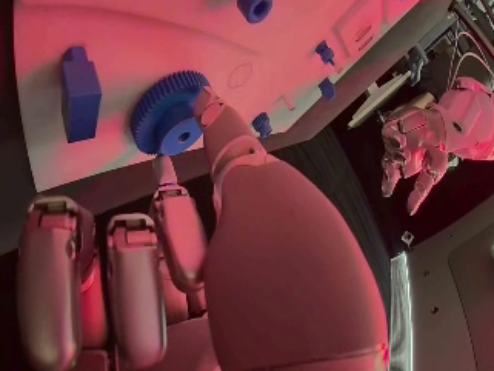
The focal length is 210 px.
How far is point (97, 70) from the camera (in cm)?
8.1
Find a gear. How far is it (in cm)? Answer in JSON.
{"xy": [171, 113], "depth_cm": 11.9}
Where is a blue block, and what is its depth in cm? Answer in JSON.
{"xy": [82, 93], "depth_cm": 5.8}
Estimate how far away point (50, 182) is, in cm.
11.9
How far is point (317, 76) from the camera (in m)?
0.239
